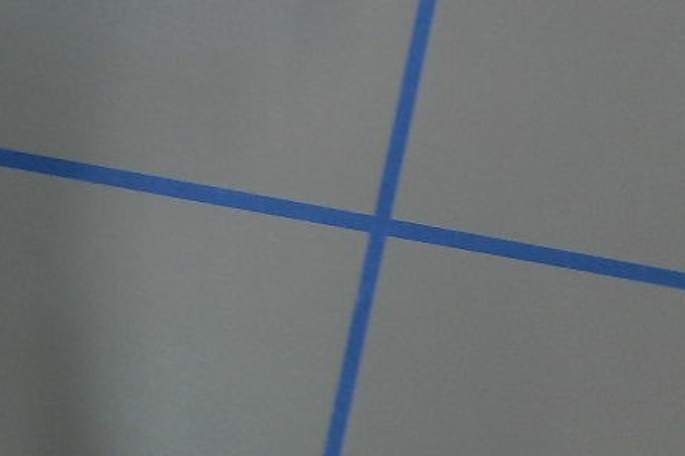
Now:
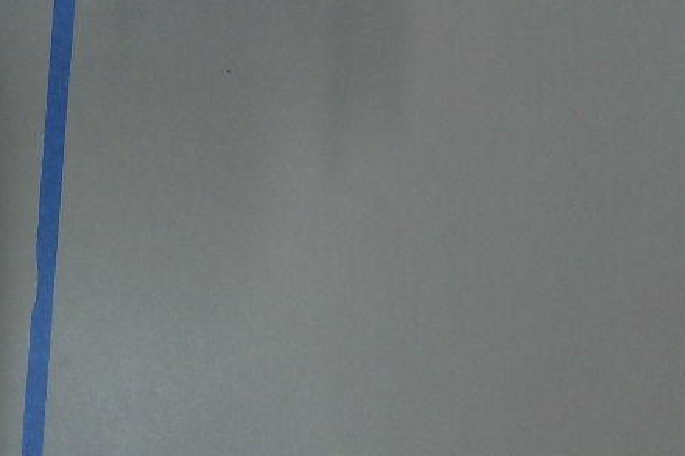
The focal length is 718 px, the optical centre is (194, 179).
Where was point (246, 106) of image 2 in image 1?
[499, 419]
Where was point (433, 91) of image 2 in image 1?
[650, 417]
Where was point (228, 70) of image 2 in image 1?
[487, 389]
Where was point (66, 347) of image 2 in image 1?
out of view
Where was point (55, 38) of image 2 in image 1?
[351, 352]
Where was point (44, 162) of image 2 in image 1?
[330, 453]
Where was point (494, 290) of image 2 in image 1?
out of view
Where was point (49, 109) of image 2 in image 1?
[339, 410]
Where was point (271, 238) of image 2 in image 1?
out of view
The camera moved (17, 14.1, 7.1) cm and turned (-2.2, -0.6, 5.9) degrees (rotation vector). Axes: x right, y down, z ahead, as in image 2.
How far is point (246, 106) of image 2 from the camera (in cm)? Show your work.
In image 1: (499, 419)
Lens distortion: small
Without the rotation = (499, 419) rotated by (2.2, 0.6, -5.9) degrees = (526, 357)
Disparity in x = 526 - 246 = 280 px
Pixels from centre = 526 - 194 = 332 px
Depth = (focal length × move right - pixels from centre × move ahead) / disparity = (718 × 17 - 332 × 7.1) / 280 = (12206 - 2357.2) / 280 = 9848.8 / 280 = 35.2 cm
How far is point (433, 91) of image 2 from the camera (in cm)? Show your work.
In image 1: (650, 417)
Lens distortion: small
Without the rotation = (650, 417) rotated by (2.2, 0.6, -5.9) degrees = (676, 340)
Disparity in y = 340 - 91 = 249 px
Pixels from centre = 340 - 179 = 161 px
Depth = (focal length × move down - pixels from centre × move ahead) / disparity = (718 × 14.1 - 161 × 7.1) / 249 = (10123.8 - 1143.1) / 249 = 8980.7 / 249 = 36.1 cm
